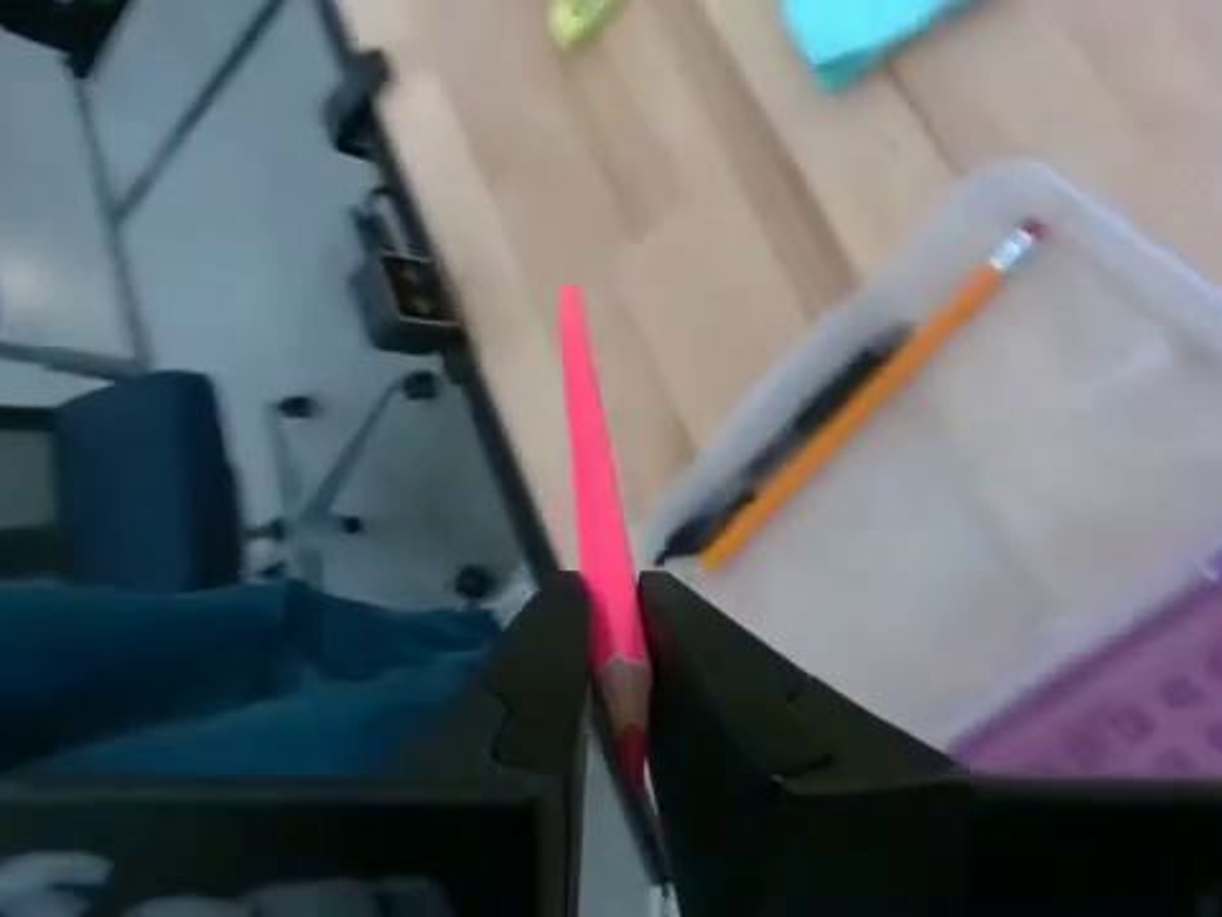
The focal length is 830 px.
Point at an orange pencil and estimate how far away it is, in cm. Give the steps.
Position in the image: (976, 291)
Edge pixels: (705, 568), (1040, 225)
Size in pixels = sqrt((1040 - 705)^2 + (568 - 225)^2) = 479 px
Physical size: about 17.6 cm
Distance = focal length * physical size / size in pixels = 830 * 17.6 / 479 = 30.5 cm
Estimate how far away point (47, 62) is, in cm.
269.8
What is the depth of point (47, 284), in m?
2.686
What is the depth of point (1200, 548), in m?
0.243
